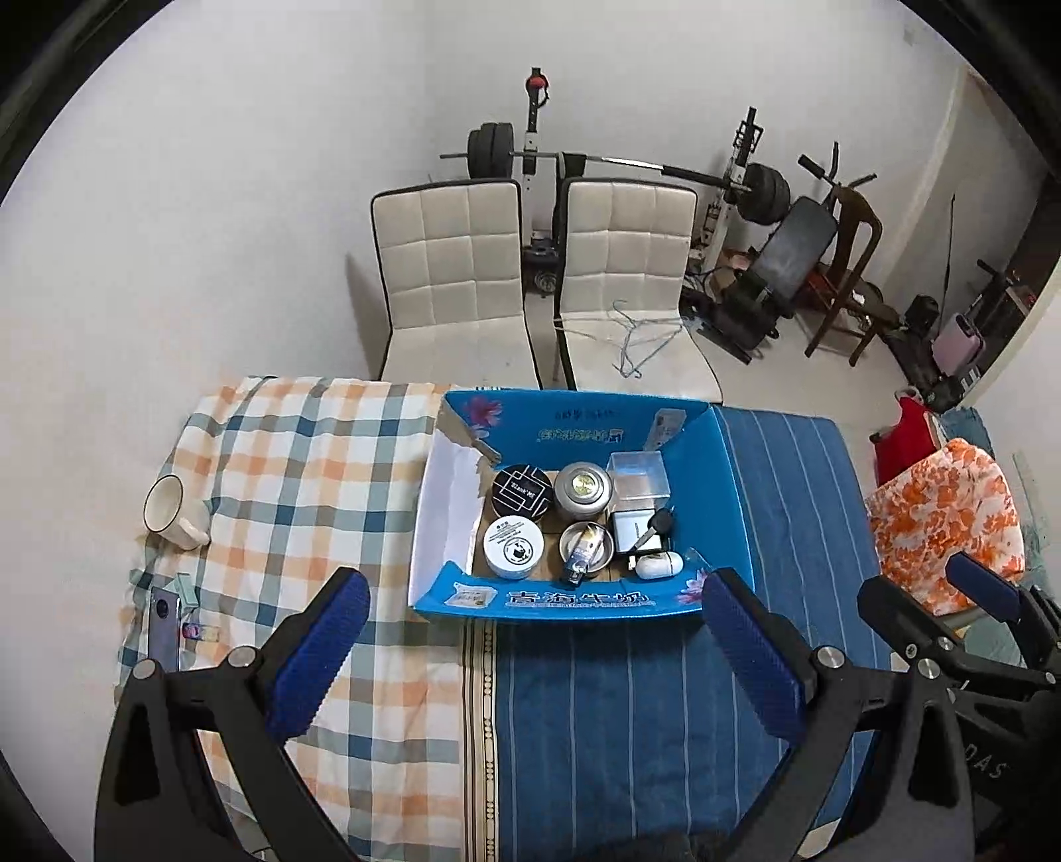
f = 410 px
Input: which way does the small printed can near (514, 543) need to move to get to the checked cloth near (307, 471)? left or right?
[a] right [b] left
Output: [b] left
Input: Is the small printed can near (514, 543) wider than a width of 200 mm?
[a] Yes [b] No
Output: [b] No
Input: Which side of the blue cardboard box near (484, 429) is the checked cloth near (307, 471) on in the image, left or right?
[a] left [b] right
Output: [a] left
